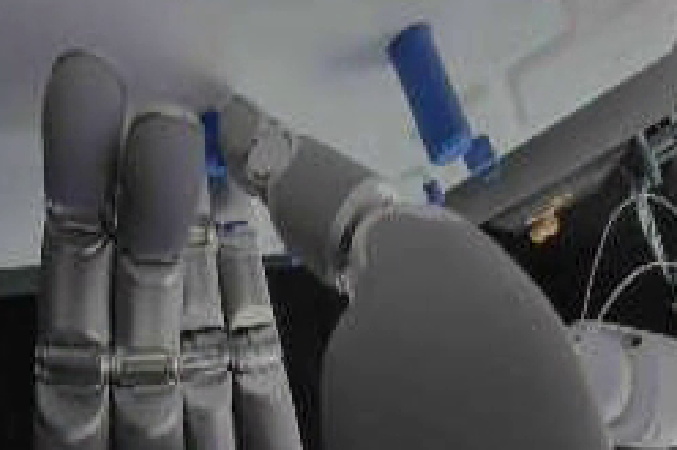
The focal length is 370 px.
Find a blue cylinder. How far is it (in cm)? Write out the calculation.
Location: (443, 126)
Endpoints: (405, 30), (455, 157)
Apparent span = sqrt((455 - 405)^2 + (157 - 30)^2) = 136 px
Physical span ≈ 4.0 cm
Depth = focal length * physical span / apparent span = 370 * 4.0 / 136 = 10.9 cm
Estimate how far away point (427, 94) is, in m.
0.11
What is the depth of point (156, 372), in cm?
8.2
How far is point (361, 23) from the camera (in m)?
0.11
